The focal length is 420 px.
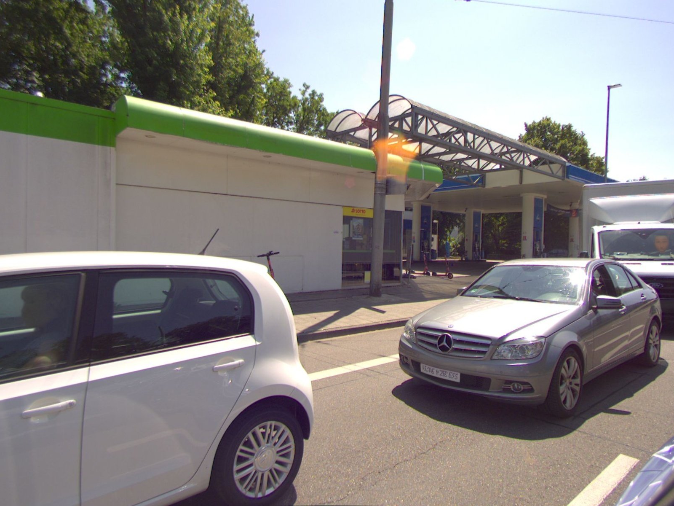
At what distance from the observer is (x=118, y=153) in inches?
328

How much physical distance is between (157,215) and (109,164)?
53.1 inches

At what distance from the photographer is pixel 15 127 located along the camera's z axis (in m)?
7.06

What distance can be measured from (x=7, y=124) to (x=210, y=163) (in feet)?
12.3

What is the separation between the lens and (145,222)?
8736 millimetres

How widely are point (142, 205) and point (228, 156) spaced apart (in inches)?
90.7

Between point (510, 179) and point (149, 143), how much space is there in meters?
20.0

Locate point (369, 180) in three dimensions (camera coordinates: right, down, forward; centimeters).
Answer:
(98, -216, 1291)

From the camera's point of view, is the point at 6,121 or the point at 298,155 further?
the point at 298,155

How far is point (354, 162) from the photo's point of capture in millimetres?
10910

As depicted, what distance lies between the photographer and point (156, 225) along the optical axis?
8.90 meters

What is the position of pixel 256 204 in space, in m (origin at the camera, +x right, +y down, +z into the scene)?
(-2.03, -1.18, 10.45)

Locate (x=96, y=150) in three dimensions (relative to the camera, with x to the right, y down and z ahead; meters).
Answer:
(-4.60, -1.88, 7.90)

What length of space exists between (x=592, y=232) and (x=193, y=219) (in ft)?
33.4

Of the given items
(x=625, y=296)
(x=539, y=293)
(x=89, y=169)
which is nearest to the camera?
(x=625, y=296)

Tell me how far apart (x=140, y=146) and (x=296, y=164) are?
3.90 m

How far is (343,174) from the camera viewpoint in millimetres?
12228

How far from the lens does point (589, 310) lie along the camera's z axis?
4.41m

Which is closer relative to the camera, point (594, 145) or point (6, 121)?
point (6, 121)

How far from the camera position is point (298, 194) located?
36.8 feet

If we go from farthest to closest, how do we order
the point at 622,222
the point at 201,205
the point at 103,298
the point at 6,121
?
the point at 622,222 > the point at 201,205 > the point at 6,121 > the point at 103,298

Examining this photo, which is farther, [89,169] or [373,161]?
[373,161]

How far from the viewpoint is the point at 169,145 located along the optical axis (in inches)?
353
